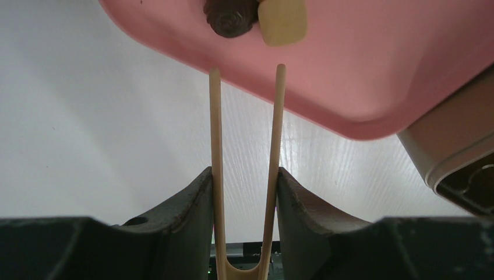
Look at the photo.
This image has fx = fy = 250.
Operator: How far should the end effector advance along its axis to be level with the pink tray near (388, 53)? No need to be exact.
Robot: ~6 centimetres
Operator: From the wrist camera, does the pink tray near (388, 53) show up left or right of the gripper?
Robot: right
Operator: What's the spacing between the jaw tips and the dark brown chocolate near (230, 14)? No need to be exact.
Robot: ~9 centimetres
